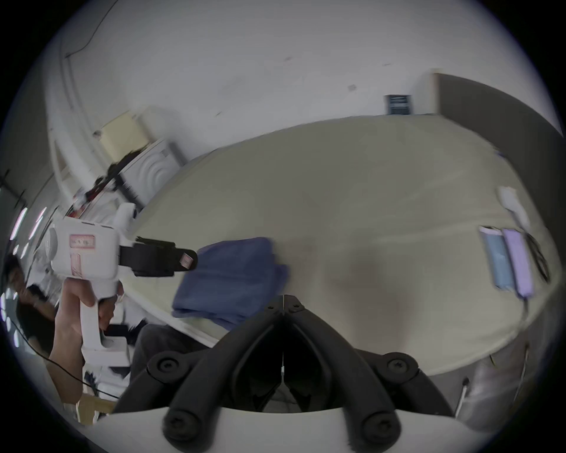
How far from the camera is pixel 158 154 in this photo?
3.342ft

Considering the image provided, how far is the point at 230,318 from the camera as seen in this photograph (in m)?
0.24

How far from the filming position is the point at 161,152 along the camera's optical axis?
103.7cm

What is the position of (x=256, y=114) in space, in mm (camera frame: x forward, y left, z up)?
(1047, 196, 829)

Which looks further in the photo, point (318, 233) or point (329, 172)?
point (329, 172)

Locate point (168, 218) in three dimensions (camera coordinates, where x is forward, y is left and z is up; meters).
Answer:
(0.575, 0.464, 0.033)

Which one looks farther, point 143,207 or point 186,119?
point 186,119

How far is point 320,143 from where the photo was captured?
580 mm

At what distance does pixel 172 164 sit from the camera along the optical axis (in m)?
1.16

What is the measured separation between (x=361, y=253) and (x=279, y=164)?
0.41 metres

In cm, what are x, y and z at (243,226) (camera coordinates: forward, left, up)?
(39.9, 9.6, 0.2)

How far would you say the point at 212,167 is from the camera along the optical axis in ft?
2.55

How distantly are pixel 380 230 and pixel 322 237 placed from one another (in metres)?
0.11

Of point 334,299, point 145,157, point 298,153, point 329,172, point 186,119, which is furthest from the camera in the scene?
point 186,119

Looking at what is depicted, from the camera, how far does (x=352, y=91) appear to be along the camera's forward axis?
74.4cm

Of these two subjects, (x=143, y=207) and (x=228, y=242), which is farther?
(x=143, y=207)

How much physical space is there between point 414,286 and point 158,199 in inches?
44.94

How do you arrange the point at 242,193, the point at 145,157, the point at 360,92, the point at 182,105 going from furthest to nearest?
the point at 182,105
the point at 145,157
the point at 360,92
the point at 242,193

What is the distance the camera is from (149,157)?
944mm

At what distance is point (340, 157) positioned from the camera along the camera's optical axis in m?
0.47

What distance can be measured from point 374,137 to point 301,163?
0.31 meters

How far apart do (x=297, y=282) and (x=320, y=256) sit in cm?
6.0

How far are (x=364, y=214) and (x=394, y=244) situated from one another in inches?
3.51
